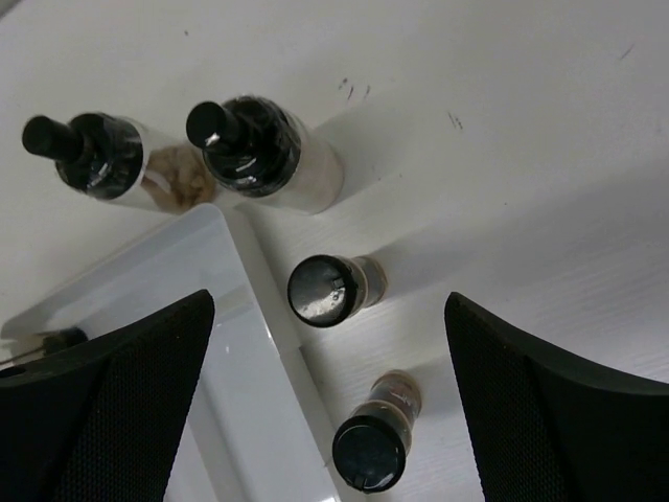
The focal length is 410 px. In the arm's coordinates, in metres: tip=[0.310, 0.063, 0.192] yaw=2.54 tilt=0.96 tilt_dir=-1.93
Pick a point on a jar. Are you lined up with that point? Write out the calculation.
Jar: pixel (330, 288)
Where the gripper would land if it went straight down: (411, 282)
Gap right in the image ≈ -0.026 m
Gap up in the image ≈ 0.001 m
Image right, in the arm's axes = (cos(yaw), sin(yaw)) = (cos(2.54), sin(2.54)) = (-0.824, 0.566)
Image up, in the arm's axes = (-sin(yaw), cos(yaw)) = (-0.566, -0.824)
Move = gap right · image right + gap up · image up = -0.026 · (-0.824, 0.566) + 0.001 · (-0.566, -0.824) = (0.021, -0.016) m
Goal = tip + move = (0.310, 0.063) + (0.021, -0.016) = (0.331, 0.047) m
Distance to move = √(0.021² + (-0.016)²) = 0.026 m
Lined up (within 0.02 m)? 0.026 ≥ 0.02, so no
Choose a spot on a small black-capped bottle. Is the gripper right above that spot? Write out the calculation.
Small black-capped bottle: pixel (258, 149)
Where the gripper would land if it went straight down: (411, 282)
Gap right in the image ≈ -0.065 m
Gap up in the image ≈ 0.078 m
Image right, in the arm's axes = (cos(yaw), sin(yaw)) = (cos(2.54), sin(2.54)) = (-0.824, 0.566)
Image up, in the arm's axes = (-sin(yaw), cos(yaw)) = (-0.566, -0.824)
Move = gap right · image right + gap up · image up = -0.065 · (-0.824, 0.566) + 0.078 · (-0.566, -0.824) = (0.009, -0.101) m
Goal = tip + move = (0.310, 0.063) + (0.009, -0.101) = (0.319, -0.038) m
Distance to move = √(0.009² + (-0.101)²) = 0.101 m
Lined up (within 0.02 m)? 0.101 ≥ 0.02, so no
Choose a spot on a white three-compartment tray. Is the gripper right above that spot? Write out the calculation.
White three-compartment tray: pixel (256, 438)
Where the gripper would land if it went straight down: (411, 282)
Gap right in the image ≈ -0.130 m
Gap up in the image ≈ -0.134 m
Image right, in the arm's axes = (cos(yaw), sin(yaw)) = (cos(2.54), sin(2.54)) = (-0.824, 0.566)
Image up, in the arm's axes = (-sin(yaw), cos(yaw)) = (-0.566, -0.824)
Move = gap right · image right + gap up · image up = -0.130 · (-0.824, 0.566) + (-0.134) · (-0.566, -0.824) = (0.183, 0.037) m
Goal = tip + move = (0.310, 0.063) + (0.183, 0.037) = (0.493, 0.100) m
Distance to move = √(0.183² + 0.037²) = 0.187 m
Lined up (within 0.02 m)? 0.187 ≥ 0.02, so no
